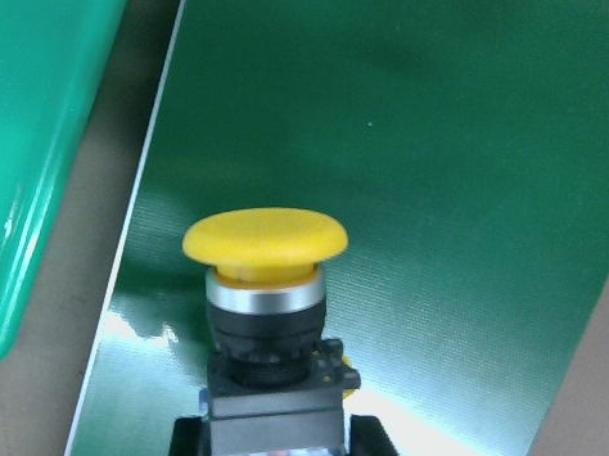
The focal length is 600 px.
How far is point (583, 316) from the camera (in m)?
0.19
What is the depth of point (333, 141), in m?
0.18
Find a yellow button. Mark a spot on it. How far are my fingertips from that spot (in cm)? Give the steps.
Where the fingertips would meet: at (275, 452), depth ~ 16.0 cm
Yellow button: at (258, 244), depth ~ 13.7 cm
Forward = object depth - fingertip depth = 13.7 - 16.0 = -2.3 cm
Right of the fingertips ~ -0.5 cm
Down from the fingertips ~ -5.6 cm
Straight-line distance = sqrt(forward**2 + right**2 + down**2) = sqrt((-2.3)**2 + (-0.5)**2 + (-5.6)**2) = 6.1 cm
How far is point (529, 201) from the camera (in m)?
0.18
